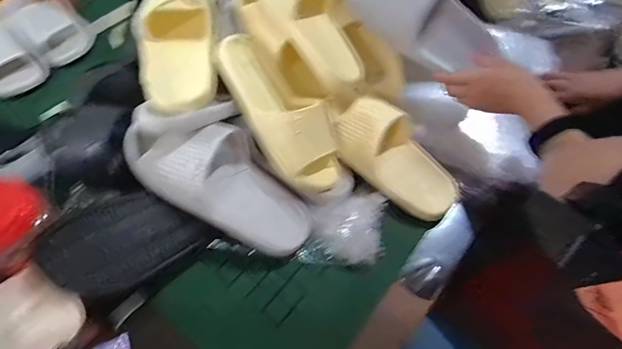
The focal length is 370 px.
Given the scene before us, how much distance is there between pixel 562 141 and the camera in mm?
482

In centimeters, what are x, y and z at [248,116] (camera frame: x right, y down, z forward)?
(-8.6, -7.9, 50.8)

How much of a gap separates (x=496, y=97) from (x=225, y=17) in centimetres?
42.4

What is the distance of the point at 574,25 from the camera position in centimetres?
78.9

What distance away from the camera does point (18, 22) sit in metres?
0.708

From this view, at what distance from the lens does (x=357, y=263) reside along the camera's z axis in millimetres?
520

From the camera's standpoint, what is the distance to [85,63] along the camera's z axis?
27.82 inches

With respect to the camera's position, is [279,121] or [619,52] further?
[619,52]

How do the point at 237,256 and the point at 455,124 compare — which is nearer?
the point at 237,256

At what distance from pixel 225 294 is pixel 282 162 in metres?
0.194

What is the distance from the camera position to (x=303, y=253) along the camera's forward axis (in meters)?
0.516

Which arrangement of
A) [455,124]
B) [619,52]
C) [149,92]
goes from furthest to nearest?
[619,52] > [455,124] > [149,92]

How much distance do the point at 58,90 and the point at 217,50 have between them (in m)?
0.366

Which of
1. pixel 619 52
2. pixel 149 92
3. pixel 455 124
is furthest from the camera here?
pixel 619 52

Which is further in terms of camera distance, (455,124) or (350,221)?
(455,124)

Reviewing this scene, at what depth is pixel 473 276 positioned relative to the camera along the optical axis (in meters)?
0.577

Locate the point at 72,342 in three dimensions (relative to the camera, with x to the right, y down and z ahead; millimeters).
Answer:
(-260, 183, 406)

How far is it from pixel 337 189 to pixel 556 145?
0.981ft

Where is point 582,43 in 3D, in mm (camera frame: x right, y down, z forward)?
(596, -289, 818)

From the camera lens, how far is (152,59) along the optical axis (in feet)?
1.654

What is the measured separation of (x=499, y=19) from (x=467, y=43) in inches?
15.07

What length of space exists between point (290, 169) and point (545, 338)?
43.9 cm

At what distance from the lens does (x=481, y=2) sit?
2.797 feet
